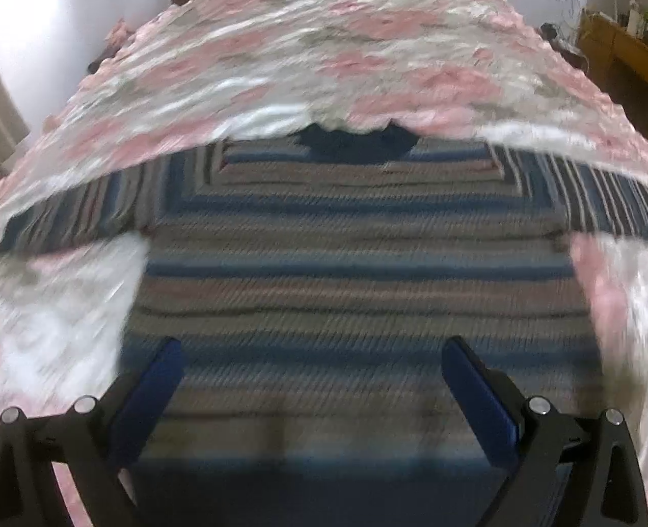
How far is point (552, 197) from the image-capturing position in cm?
33.9

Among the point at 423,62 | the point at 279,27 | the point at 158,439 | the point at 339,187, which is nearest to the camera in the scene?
the point at 158,439

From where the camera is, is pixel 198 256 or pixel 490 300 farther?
pixel 198 256

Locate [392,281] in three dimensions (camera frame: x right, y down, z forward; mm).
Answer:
(68, 18, 303)

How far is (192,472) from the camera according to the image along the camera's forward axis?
193 mm

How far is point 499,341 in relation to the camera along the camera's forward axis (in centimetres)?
25.2

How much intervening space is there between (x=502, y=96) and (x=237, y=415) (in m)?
0.701

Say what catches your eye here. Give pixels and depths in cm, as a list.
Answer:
- pink floral satin bedspread (362, 37): 68.7 cm

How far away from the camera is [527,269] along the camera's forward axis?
0.291 metres

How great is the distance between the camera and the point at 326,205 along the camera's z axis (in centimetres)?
36.6

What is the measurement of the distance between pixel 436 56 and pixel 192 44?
70.1 centimetres

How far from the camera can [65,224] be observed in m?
0.347

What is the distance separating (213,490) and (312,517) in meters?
0.080

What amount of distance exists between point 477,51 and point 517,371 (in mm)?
822

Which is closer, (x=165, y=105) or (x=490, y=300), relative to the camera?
(x=490, y=300)

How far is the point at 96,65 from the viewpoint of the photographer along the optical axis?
1101 mm

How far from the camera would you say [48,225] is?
1.133 ft

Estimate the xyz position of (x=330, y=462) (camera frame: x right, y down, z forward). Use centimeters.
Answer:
(0.7, 15.3, 20.5)
